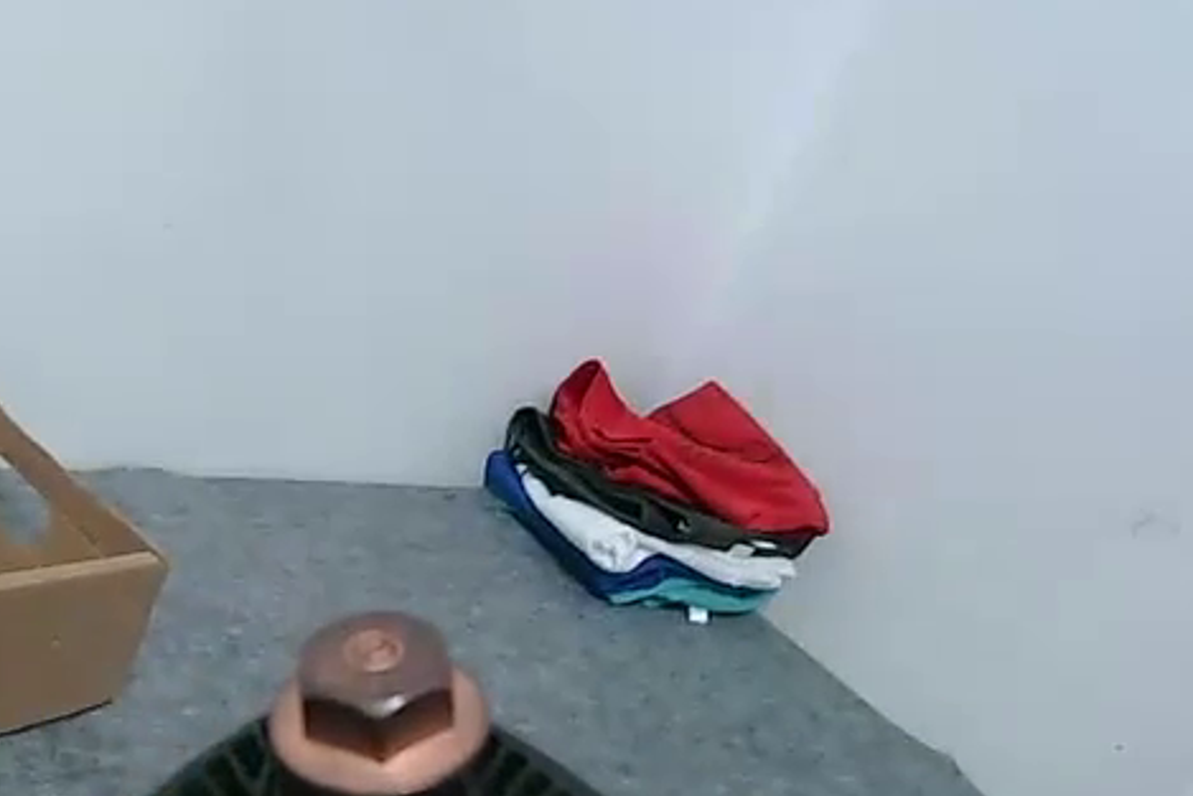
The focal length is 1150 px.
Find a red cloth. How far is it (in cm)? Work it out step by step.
Pixel: (698, 451)
Endpoints: (555, 393), (811, 484)
Size in the image = sqrt((811 - 555)^2 + (484 - 393)^2) = 272 px
Real size: about 18.1 cm
Distance from the camera = focal length * real size / size in the image = 1150 * 18.1 / 272 = 76.5 cm
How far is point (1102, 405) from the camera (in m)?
0.64
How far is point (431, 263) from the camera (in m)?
0.66
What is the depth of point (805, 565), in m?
0.78
